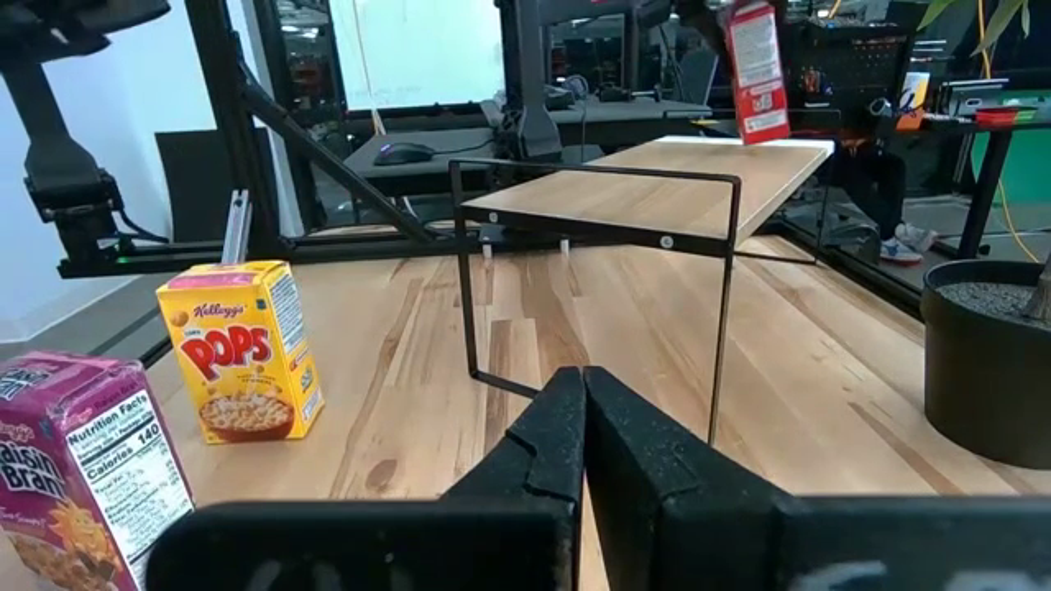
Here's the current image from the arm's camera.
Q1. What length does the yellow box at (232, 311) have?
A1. 12.5 cm.

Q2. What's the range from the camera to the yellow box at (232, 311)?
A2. 34.2 cm.

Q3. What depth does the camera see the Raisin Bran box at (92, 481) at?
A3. 22.9 cm.

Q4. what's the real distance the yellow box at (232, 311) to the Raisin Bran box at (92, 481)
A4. 13.3 cm.

